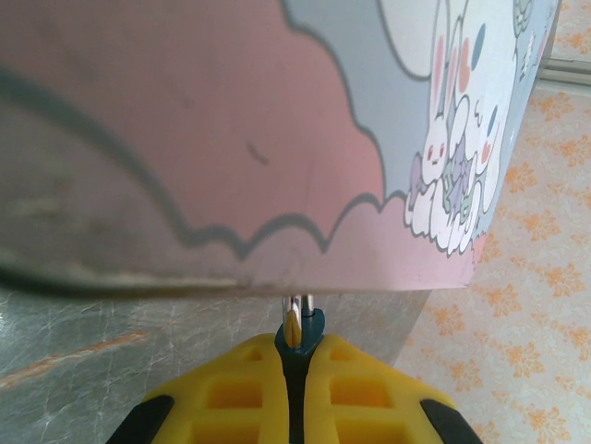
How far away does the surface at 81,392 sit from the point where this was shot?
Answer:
Roughly 13.6cm.
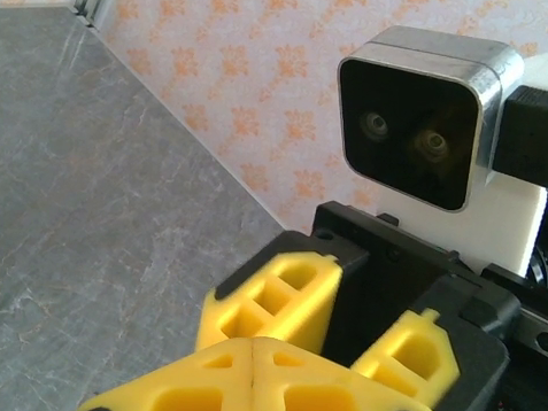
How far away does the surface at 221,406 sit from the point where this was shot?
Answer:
Roughly 6.9cm.
